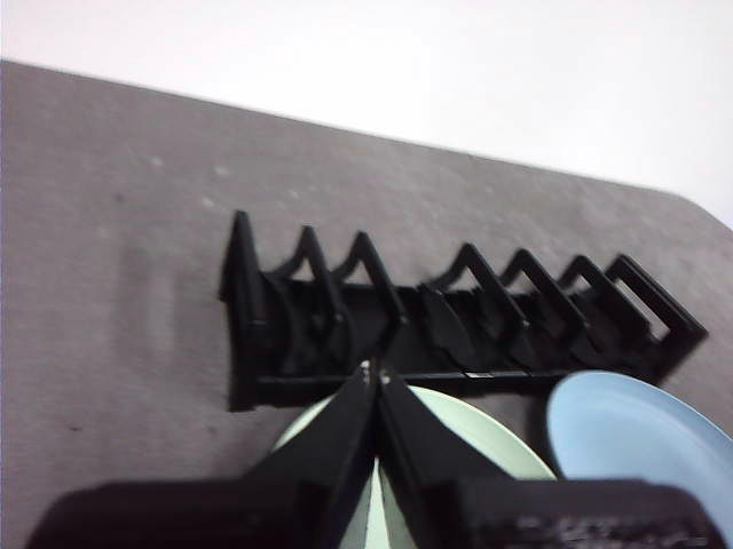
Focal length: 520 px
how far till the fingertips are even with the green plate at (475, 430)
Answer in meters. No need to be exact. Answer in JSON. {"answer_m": 0.20}
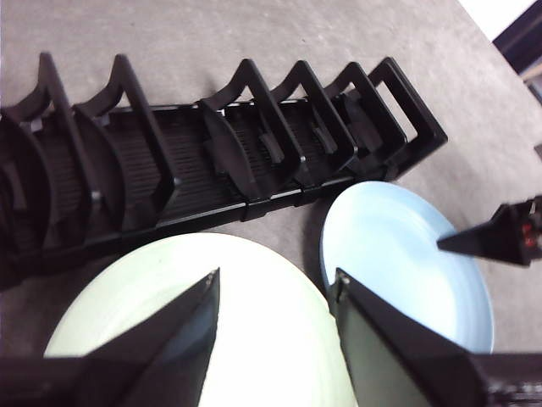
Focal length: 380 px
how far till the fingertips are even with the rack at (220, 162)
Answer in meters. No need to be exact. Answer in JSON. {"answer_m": 0.22}
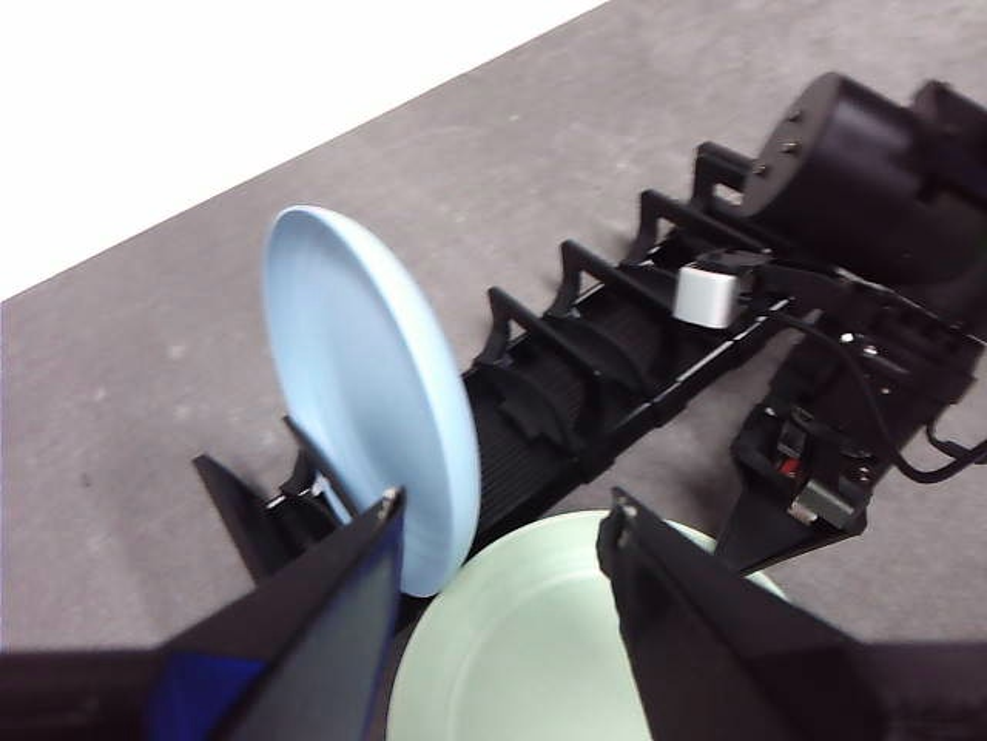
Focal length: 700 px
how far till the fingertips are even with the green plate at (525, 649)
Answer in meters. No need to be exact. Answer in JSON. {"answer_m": 0.19}
